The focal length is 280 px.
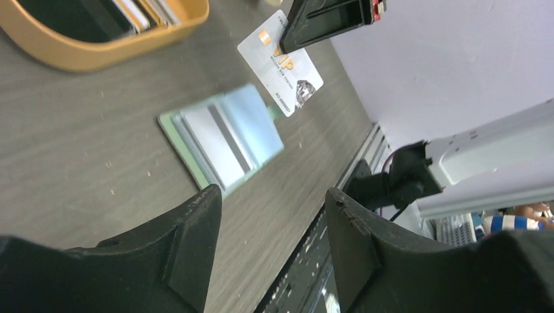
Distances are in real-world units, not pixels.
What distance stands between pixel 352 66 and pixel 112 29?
1.982 feet

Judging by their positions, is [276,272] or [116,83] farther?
[276,272]

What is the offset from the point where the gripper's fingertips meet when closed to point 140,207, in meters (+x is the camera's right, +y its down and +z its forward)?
(-0.111, 0.023, 0.086)

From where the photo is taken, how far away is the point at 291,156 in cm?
42.0

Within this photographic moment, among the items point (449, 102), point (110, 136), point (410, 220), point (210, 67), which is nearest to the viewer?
point (110, 136)

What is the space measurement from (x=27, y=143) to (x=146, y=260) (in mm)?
194

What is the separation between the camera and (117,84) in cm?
25.3

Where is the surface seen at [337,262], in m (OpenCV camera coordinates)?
(0.025, 0.043, 0.117)

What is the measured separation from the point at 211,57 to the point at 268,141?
13.0 cm

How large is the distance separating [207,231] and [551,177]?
825 millimetres

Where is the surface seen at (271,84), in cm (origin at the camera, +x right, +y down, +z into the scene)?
(-0.5, -7.0, 26.8)

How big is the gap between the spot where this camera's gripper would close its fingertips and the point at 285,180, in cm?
24.5

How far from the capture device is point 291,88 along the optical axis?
277mm

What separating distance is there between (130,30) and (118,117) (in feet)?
0.245

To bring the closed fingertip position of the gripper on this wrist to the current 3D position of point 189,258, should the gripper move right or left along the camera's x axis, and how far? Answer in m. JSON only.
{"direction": "left", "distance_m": 0.027}

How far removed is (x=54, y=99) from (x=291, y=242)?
28.4 cm

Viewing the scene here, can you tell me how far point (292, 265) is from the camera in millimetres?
350

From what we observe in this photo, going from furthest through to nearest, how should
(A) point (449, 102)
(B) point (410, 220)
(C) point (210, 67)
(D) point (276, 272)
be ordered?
(B) point (410, 220) → (A) point (449, 102) → (C) point (210, 67) → (D) point (276, 272)

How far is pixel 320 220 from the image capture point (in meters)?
0.426

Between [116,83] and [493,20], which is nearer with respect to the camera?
[116,83]

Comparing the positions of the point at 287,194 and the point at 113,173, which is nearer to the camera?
the point at 113,173

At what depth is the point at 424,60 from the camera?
0.643 m

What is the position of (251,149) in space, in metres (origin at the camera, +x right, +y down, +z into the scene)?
(-0.031, -0.011, 0.343)

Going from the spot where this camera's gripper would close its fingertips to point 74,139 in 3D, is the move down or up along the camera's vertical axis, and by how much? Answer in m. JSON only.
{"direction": "up", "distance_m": 0.032}

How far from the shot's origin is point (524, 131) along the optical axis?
347 mm

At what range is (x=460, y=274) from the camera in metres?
0.044

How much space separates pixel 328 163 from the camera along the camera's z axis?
19.64 inches
